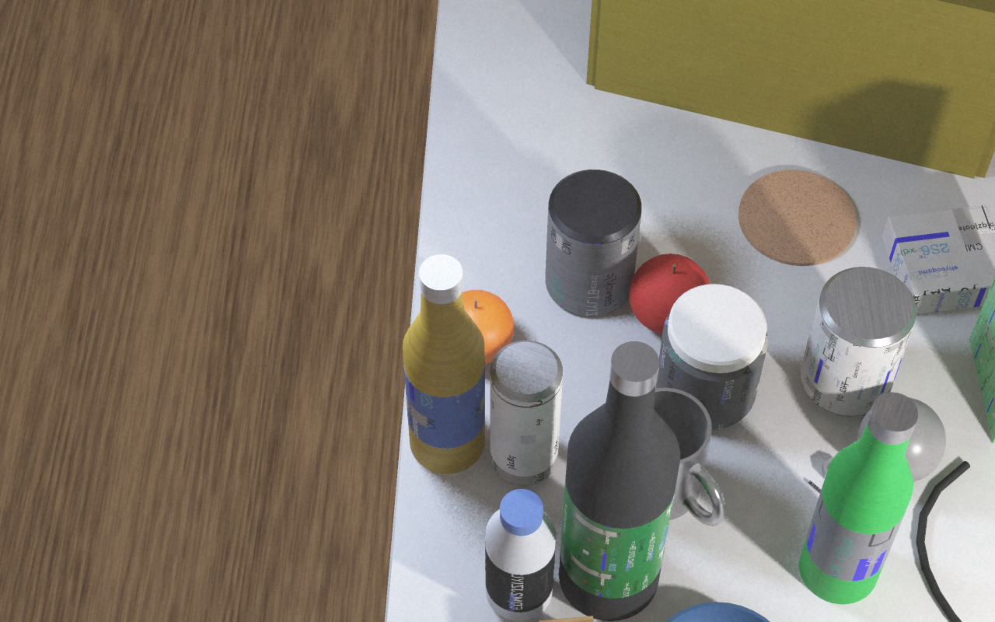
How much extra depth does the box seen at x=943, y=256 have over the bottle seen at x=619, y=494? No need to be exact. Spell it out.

Thirty-one centimetres.

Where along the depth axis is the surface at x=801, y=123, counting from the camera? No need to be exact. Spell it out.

One hundred fifty-nine centimetres.

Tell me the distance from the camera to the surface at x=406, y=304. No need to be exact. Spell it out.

Two hundred forty-four centimetres.

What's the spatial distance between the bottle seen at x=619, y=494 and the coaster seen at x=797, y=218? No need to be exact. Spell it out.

Forty-five centimetres.

